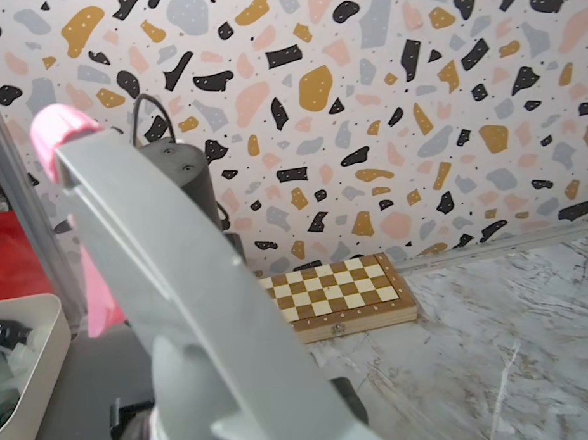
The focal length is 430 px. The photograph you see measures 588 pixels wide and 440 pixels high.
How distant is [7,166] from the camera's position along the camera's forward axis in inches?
22.50

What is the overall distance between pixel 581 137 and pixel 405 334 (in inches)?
17.82

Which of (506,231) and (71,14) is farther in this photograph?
(506,231)

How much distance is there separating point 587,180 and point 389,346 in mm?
494

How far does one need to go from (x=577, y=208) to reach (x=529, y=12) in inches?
14.88

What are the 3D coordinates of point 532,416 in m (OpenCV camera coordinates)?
(0.270, 0.212, 0.566)

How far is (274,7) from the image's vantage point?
590 mm

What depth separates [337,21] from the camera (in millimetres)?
621

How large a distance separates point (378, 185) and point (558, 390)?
1.164 feet

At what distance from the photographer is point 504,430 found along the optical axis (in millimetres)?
554

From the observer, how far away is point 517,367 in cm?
61.7

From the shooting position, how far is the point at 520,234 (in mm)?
893

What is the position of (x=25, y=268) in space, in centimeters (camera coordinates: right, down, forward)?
(-49.7, 8.3, 71.9)

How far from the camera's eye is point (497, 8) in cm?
66.6

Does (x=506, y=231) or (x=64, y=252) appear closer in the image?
(x=64, y=252)

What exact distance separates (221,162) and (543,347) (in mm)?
509

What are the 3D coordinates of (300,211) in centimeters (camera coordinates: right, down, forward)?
(0.4, -1.6, 76.3)

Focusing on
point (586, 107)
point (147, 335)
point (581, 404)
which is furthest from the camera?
point (586, 107)

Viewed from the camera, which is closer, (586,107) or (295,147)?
(295,147)

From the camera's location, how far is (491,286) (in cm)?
73.1

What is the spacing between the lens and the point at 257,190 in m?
0.726

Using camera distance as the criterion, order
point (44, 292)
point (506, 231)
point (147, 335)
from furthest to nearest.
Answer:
point (506, 231) → point (44, 292) → point (147, 335)

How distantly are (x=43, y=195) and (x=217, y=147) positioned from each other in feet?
0.954
